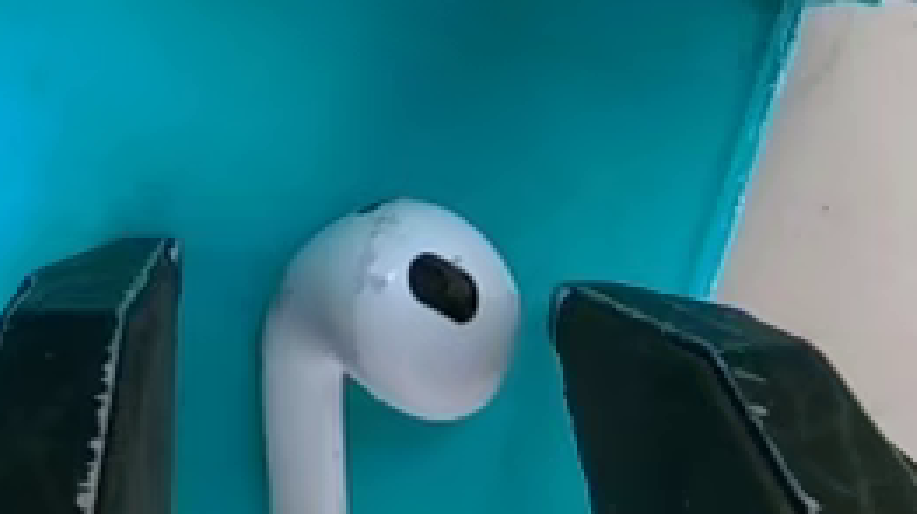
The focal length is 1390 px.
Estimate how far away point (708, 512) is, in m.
0.08
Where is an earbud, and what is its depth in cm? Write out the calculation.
Position in the image: (362, 354)
Opposite edges: (267, 470), (477, 231)
Size in pixels = √((477 − 267)² + (470 − 231)²) = 318 px
Actual size ≈ 2.4 cm
Distance from the camera = focal length × actual size / size in pixels = 1390 × 2.4 / 318 = 10.5 cm
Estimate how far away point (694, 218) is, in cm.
11.1
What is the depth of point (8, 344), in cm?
8.6
